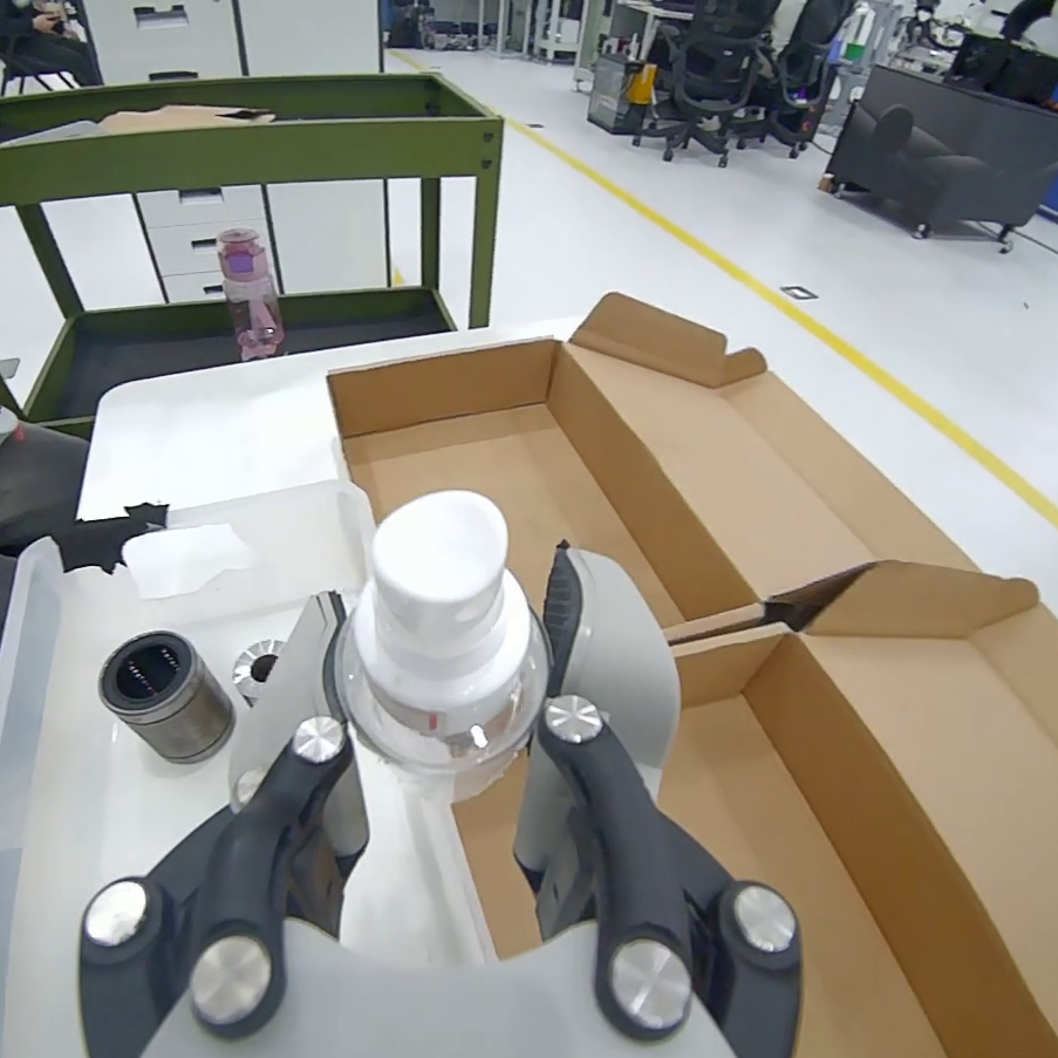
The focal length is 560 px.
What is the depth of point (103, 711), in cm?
35.3
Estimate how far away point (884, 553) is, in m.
0.445
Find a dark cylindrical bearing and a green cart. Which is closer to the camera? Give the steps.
Dark cylindrical bearing: pixel (164, 694), depth ≈ 28.4 cm
Green cart: pixel (202, 152), depth ≈ 54.4 cm
Comparison: 28.4 < 54.4
Answer: dark cylindrical bearing
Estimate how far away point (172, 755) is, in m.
0.319
